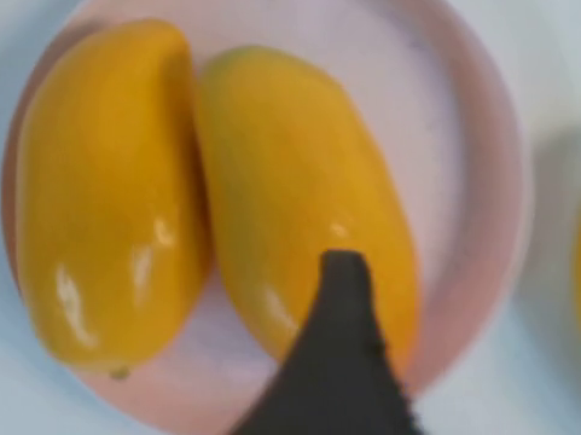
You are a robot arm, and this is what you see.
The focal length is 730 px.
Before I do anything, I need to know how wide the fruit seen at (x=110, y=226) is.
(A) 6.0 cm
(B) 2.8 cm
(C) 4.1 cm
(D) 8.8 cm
A

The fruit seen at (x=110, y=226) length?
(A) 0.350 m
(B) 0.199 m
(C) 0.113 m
C

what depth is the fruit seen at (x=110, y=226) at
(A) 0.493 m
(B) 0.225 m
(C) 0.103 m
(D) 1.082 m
B

